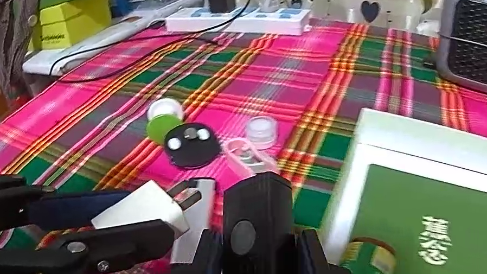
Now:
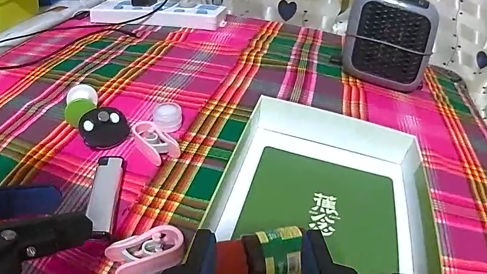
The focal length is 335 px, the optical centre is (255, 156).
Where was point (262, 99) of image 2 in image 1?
[363, 111]
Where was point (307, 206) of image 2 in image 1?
[417, 231]
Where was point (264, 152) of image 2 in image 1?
[370, 170]
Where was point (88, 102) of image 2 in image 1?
[173, 118]
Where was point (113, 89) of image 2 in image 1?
[198, 101]
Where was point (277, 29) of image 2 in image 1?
[365, 31]
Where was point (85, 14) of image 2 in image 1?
[161, 24]
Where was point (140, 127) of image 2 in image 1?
[232, 144]
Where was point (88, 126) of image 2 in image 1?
[175, 144]
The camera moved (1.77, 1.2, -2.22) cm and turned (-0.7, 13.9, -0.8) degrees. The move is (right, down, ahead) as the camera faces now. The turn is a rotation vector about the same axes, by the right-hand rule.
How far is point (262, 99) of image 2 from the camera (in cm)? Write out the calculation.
In image 1: (363, 111)
Lens distortion: too large to triangulate
Depth ~ 28.8 cm
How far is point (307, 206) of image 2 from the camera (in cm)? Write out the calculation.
In image 1: (417, 231)
Lens distortion: too large to triangulate
Depth ~ 24.6 cm
